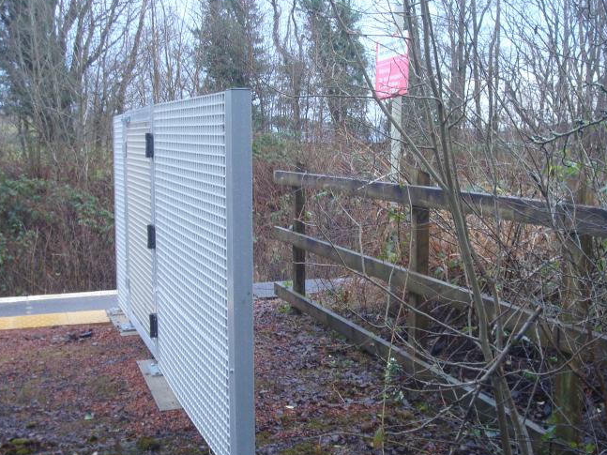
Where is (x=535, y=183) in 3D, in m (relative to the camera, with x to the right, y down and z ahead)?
(1.03, -0.20, 3.54)

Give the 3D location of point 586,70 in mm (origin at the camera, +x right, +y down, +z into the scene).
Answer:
(1742, -964, 4881)

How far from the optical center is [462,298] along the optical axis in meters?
4.63

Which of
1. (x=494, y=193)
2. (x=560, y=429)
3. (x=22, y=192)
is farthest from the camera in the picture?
(x=22, y=192)

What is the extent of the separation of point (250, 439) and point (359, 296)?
3329 millimetres

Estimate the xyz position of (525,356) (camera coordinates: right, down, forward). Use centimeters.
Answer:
(142, 83, 505)

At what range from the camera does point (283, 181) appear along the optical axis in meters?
7.46

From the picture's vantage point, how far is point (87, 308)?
7.85 m

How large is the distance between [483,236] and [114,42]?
544 inches

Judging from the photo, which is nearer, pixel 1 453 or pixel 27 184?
pixel 1 453

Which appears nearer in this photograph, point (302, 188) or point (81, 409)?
point (81, 409)

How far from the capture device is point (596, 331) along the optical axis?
11.5ft

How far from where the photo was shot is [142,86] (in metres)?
17.4

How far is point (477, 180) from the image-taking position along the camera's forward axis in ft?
18.9

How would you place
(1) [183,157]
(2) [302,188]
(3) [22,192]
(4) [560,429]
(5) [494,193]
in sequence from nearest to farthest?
(5) [494,193], (4) [560,429], (1) [183,157], (2) [302,188], (3) [22,192]

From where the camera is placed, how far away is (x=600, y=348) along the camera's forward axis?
136 inches

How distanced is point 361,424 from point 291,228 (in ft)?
10.5

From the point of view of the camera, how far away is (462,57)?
479cm

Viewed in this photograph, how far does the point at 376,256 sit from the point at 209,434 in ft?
9.76

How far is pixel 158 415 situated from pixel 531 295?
2417 millimetres

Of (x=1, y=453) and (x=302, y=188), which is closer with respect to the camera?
(x=1, y=453)

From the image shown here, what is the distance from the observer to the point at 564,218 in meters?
3.71

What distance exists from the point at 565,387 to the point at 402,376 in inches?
67.4
